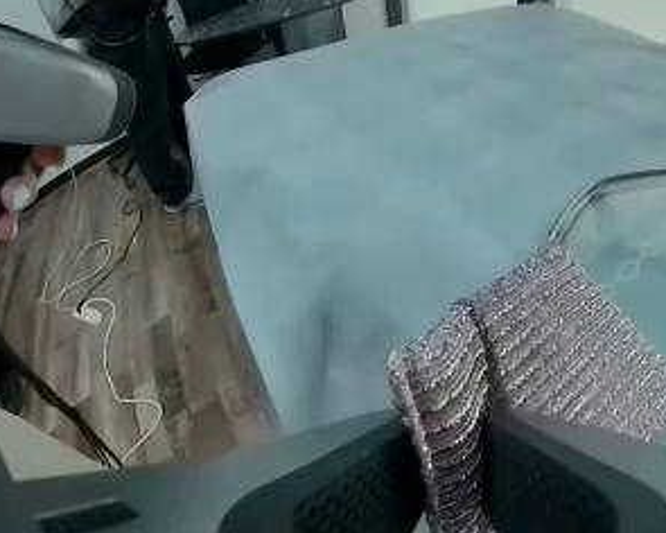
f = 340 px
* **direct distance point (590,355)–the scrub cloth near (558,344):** 0.014m.
